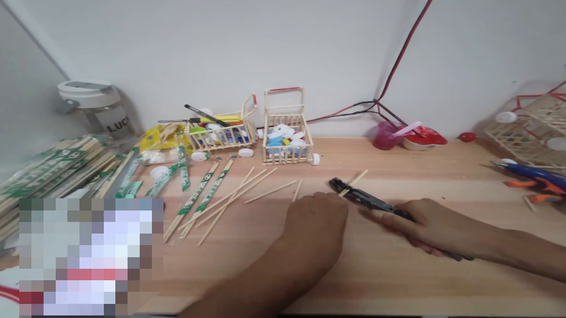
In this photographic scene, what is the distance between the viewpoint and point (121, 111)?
0.391 m

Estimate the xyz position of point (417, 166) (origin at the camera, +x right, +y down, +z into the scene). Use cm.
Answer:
(28.6, 1.9, 45.7)

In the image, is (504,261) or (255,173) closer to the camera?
(504,261)

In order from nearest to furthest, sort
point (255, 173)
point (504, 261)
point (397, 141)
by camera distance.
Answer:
point (504, 261)
point (255, 173)
point (397, 141)

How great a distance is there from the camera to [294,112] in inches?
17.48

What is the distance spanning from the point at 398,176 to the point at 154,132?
0.525 metres

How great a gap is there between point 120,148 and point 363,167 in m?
0.506

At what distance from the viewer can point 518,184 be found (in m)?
0.423

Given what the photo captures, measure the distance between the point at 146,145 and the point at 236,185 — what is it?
0.226 metres

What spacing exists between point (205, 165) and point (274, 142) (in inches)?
6.11

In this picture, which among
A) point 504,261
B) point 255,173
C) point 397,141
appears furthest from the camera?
point 397,141

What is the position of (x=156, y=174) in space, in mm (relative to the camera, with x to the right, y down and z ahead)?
(-242, 38, 390)

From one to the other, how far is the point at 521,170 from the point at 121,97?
2.649 feet

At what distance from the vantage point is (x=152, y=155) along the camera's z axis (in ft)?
1.342

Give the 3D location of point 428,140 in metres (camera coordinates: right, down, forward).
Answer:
(0.343, -0.061, 0.492)

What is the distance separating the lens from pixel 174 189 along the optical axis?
0.373m

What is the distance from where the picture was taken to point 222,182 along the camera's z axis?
38.9 centimetres

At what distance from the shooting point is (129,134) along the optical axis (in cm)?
43.9

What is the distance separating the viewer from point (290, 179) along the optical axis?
404 mm

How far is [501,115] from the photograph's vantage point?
44.9cm

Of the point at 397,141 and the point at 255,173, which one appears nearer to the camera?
the point at 255,173

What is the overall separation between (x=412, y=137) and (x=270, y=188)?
37.7cm
